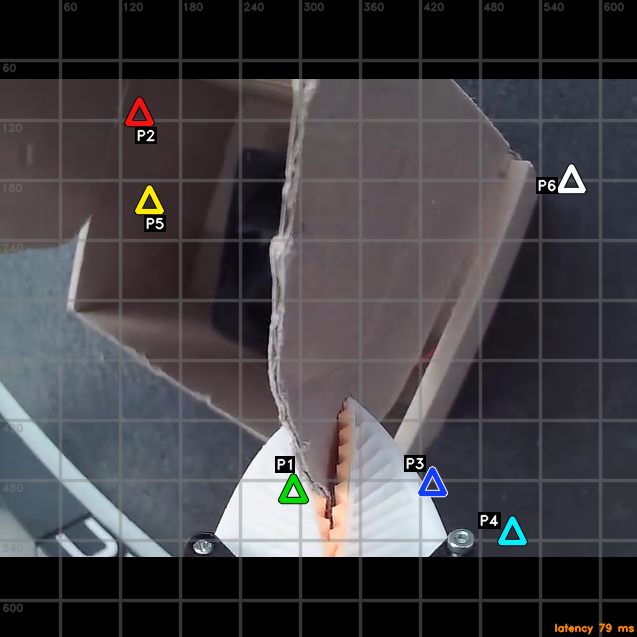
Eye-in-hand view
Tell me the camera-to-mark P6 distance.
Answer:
Approximately 21.7 centimetres.
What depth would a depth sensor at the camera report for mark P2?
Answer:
Approximately 22.2 centimetres.
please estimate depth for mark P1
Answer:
Approximately 11.8 centimetres.
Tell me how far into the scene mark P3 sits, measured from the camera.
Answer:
Approximately 27.1 centimetres.
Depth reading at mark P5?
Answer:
Approximately 25.7 centimetres.
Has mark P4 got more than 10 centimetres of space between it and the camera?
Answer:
Yes.
